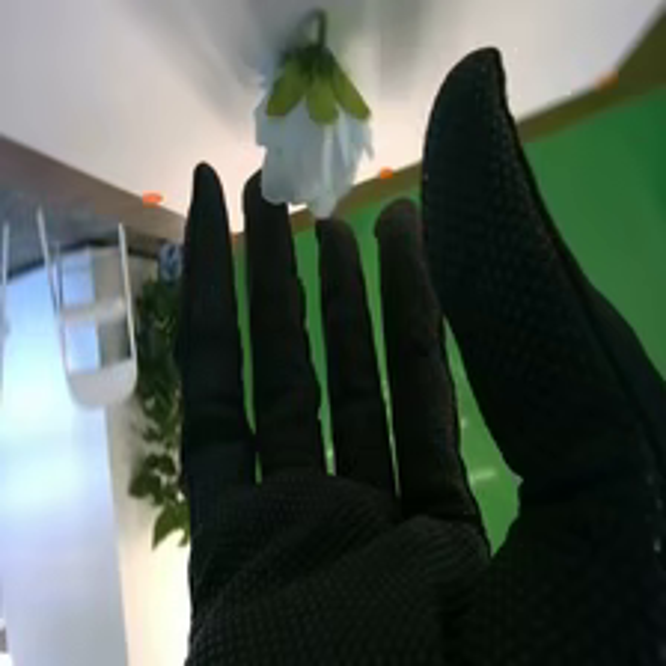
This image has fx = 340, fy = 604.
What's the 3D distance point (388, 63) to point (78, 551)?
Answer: 3.2 m
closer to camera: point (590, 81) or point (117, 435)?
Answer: point (590, 81)
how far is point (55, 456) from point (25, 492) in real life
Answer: 0.3 m
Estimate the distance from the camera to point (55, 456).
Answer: 2.5 m
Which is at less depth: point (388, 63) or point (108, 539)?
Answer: point (388, 63)
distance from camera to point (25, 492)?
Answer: 2.5 m
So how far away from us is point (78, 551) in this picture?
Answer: 2.5 m
